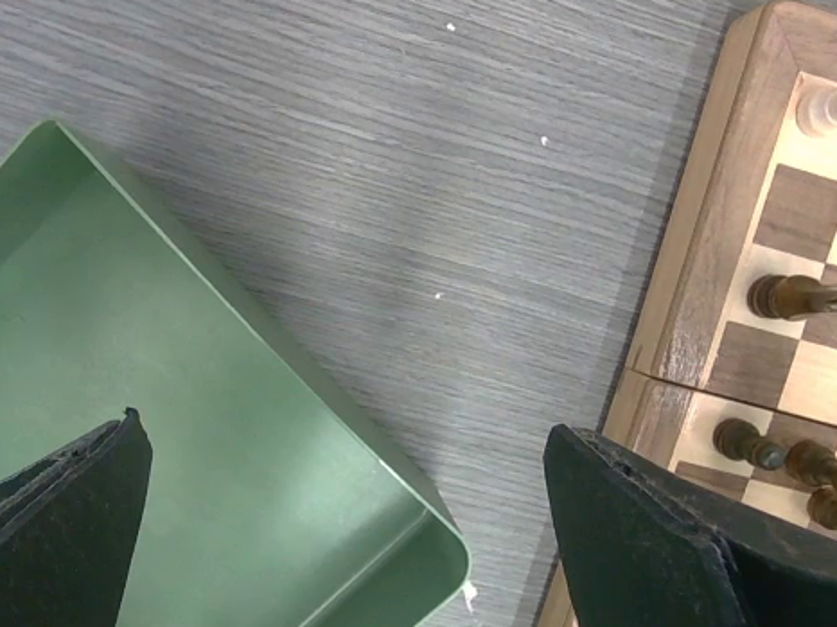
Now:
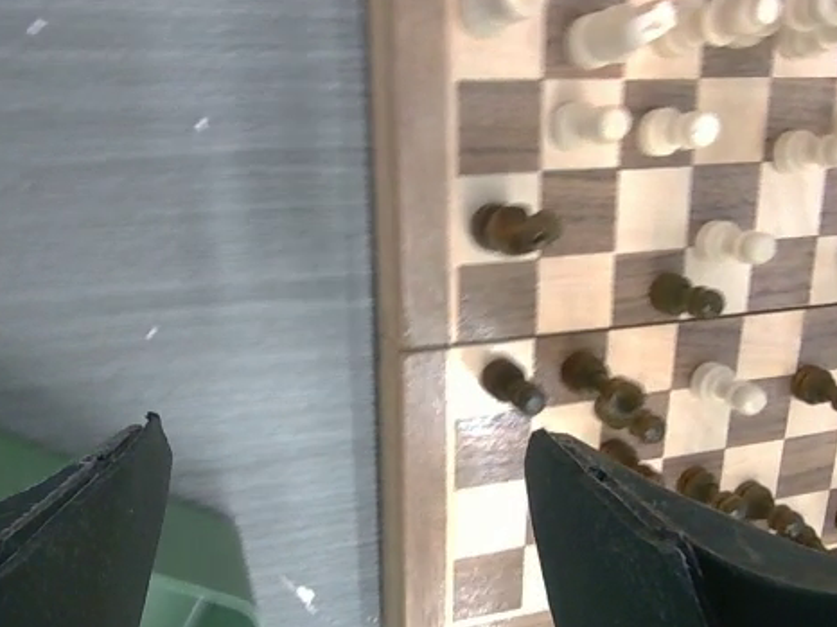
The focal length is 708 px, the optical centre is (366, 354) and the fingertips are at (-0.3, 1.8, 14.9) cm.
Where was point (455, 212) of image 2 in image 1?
[740, 273]
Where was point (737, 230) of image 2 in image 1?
out of view
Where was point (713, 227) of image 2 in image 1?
out of view
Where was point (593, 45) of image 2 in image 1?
out of view
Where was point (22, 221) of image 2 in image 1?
[377, 169]
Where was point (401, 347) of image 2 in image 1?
[654, 375]
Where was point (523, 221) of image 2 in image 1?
[816, 286]
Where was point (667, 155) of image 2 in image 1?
out of view
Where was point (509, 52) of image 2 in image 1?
[831, 153]
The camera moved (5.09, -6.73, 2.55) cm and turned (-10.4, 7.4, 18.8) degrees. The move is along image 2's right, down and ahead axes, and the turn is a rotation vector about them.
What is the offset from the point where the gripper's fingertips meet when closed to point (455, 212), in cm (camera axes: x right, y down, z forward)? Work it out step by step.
Same point in image 1: (740, 273)
Lens distortion: small
Without the rotation = (740, 273) rotated by (10.4, -7.4, -18.8) degrees = (581, 46)
Shift in y = 46 - 212 = -166 px
Pixels from centre = 46 - 354 = -308 px
Depth = (focal length * move down - pixels from centre * move ahead) / shift = (708 * (-6.73) - (-308) * 2.55) / (-166) = (-4764.84 - (-785.4)) / (-166) = -3979.44 / (-166) = 24.0 cm
Right of the camera = (x - centre x) * depth / focal length = (455 - 366) * 24.0 / 708 = 3.0 cm
Down from the camera = (y - centre y) * depth / focal length = (212 - 354) * 24.0 / 708 = -4.8 cm
Offset = (right, down, depth) - fingertips = (3.0, -4.8, 24.0) - (-0.3, 1.8, 14.9) = (3.3, -6.6, 9.1) cm
Is that point where the fingertips would close? no
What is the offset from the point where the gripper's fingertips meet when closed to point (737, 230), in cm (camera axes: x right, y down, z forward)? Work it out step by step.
Same point in image 1: out of view, so can't triangulate
Estimated depth: about 25.1 cm
Right of the camera = (x - centre x) * depth / focal length = (737 - 366) * 25.1 / 708 = 13.2 cm
Down from the camera = (y - centre y) * depth / focal length = (230 - 354) * 25.1 / 708 = -4.4 cm
Offset = (right, down, depth) - fingertips = (13.2, -4.4, 25.1) - (-0.3, 1.8, 14.9) = (13.5, -6.2, 10.2) cm
Is that point where the fingertips would close? no
